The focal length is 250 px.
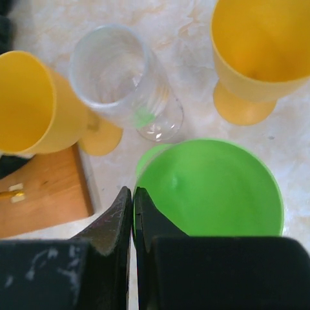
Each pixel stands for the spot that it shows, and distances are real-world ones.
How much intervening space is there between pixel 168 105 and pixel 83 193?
165 mm

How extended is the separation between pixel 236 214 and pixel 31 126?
0.709ft

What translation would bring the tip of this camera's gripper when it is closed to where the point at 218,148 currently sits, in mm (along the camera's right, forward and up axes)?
(52, 17, 26)

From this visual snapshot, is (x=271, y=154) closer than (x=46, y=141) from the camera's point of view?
No

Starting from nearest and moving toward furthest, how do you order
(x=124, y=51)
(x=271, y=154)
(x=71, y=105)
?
(x=124, y=51)
(x=71, y=105)
(x=271, y=154)

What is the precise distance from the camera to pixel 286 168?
308 mm

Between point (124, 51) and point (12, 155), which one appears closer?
point (124, 51)

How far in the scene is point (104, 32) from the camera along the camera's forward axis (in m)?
0.173

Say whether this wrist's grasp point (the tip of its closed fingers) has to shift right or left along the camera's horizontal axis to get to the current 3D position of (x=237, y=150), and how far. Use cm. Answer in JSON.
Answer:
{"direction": "right", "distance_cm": 6.2}

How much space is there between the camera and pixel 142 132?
0.346 m

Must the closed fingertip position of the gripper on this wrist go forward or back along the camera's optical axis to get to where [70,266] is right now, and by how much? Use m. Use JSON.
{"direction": "back", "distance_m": 0.117}

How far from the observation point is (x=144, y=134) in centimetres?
34.6

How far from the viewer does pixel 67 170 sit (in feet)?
1.135

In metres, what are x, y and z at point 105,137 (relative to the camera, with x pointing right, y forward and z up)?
(-0.071, 0.354, 0.024)

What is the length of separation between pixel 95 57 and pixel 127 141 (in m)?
0.172

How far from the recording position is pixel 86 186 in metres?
0.352

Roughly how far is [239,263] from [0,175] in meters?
0.377

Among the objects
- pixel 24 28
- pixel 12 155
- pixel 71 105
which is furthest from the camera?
pixel 24 28

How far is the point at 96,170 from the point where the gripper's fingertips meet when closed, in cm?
22.1

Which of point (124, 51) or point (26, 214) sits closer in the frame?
point (124, 51)

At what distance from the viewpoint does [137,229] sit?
8.4 centimetres

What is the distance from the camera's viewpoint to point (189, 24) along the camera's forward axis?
34.0cm

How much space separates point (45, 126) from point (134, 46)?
0.152 m

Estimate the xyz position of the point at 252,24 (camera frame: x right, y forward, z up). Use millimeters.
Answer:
(83, 219, 111)

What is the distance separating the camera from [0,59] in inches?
8.08

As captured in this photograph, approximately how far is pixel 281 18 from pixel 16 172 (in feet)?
1.211

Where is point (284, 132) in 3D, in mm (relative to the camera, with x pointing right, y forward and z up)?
(155, 311, 27)
